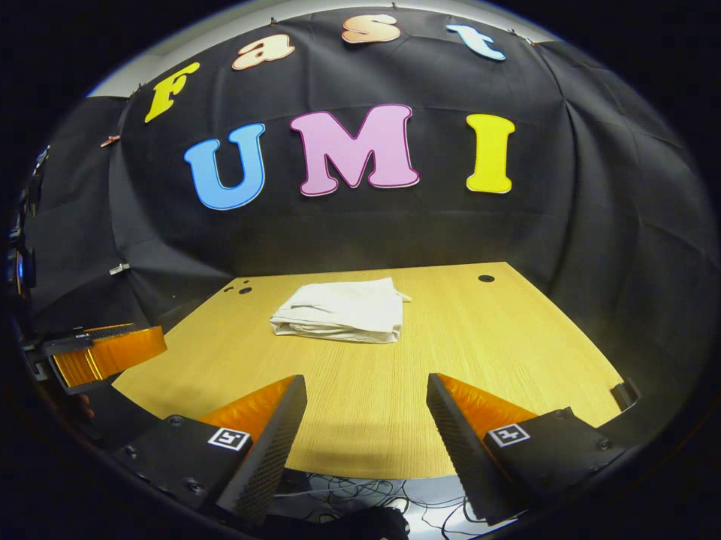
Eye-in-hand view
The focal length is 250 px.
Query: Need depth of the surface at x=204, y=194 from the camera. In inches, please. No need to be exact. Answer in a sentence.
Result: From where the picture was taken, the surface at x=204, y=194 is about 28 inches away.
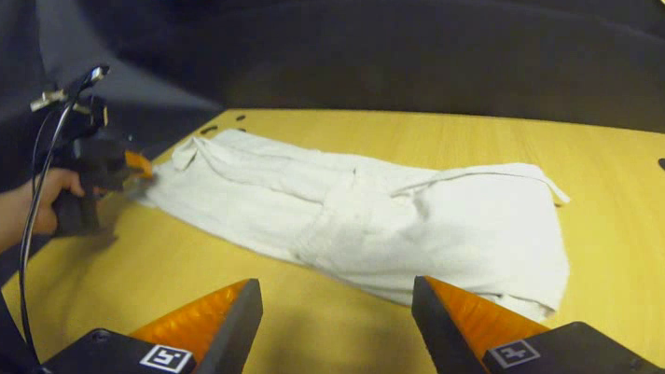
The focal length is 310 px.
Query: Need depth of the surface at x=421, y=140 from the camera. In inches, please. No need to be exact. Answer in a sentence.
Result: From where the picture was taken, the surface at x=421, y=140 is about 19 inches away.
